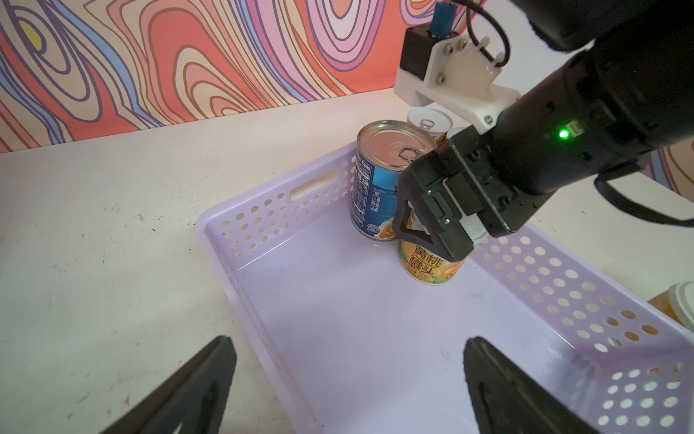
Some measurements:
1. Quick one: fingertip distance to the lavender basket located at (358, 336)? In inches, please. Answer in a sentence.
The Euclidean distance from the gripper fingertips to the lavender basket located at (358, 336) is 6.2in.
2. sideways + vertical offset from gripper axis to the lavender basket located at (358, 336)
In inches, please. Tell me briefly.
It's 0.4in right and 4.8in down in the gripper's frame.
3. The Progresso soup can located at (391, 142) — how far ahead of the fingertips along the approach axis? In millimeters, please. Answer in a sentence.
The forward offset of the Progresso soup can located at (391, 142) from the gripper's fingertips along the tool axis is 202mm.
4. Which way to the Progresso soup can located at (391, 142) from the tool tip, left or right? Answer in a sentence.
Relative to the end effector, the Progresso soup can located at (391, 142) falls on the right.
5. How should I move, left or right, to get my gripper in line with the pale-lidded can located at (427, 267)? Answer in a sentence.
For alignment with the pale-lidded can located at (427, 267), the direction of travel is right.
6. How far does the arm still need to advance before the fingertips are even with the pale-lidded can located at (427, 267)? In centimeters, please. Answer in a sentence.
The forward distance from the fingertips along the tool axis to the pale-lidded can located at (427, 267) is 14.2cm.
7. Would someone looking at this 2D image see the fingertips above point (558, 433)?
Yes.
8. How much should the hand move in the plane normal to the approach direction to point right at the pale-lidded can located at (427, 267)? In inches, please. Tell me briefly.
Move 3.3in right and 3.0in down.
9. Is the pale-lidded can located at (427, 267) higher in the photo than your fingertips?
Yes.
